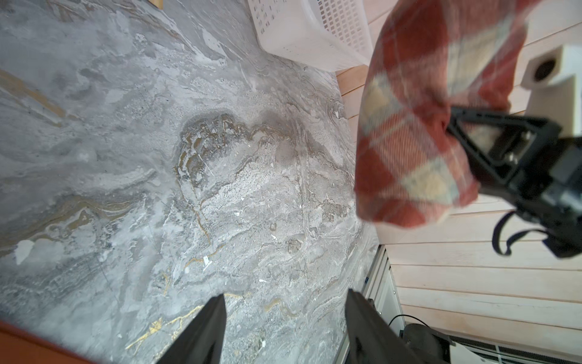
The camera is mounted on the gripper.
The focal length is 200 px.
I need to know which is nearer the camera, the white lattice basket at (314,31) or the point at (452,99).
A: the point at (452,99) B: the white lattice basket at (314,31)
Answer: A
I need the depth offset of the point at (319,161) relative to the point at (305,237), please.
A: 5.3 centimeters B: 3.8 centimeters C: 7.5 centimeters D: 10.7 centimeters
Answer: C
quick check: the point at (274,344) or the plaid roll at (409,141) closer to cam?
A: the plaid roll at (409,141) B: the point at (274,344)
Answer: A
